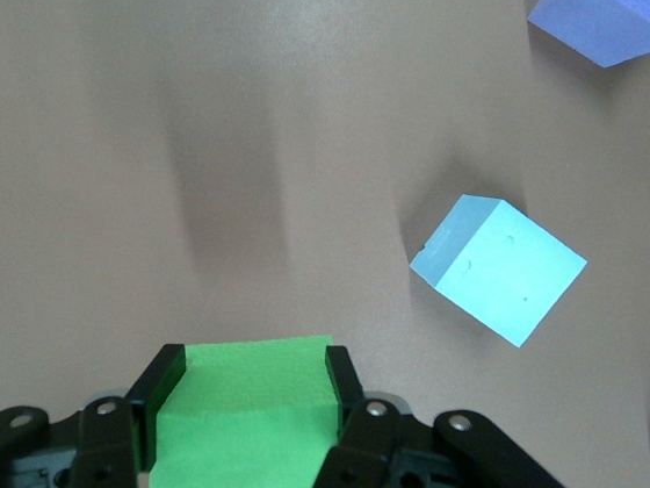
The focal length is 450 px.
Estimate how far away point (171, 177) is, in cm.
31.1
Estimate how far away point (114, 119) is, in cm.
30.9
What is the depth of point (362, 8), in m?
0.295
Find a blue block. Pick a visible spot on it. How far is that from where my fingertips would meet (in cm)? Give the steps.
Where the fingertips would meet: at (254, 384), depth ≈ 16.4 cm
Blue block: at (489, 258), depth ≈ 24.8 cm
Ahead = object depth − fingertip depth = 24.8 − 16.4 = 8.4 cm
Right of the fingertips ≈ 12.5 cm
Down from the fingertips ≈ -3.8 cm
Distance = √(ahead² + right² + down²) = √(8.4² + 12.5² + (-3.8)²) = 15.5 cm
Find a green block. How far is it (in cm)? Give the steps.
Location: (248, 418)
Edge pixels: (160, 412), (337, 412)
Size in the image = 337 − 160 = 177 px
Actual size ≈ 5.0 cm
Distance = focal length × actual size / size in the image = 450 × 5.0 / 177 = 12.7 cm
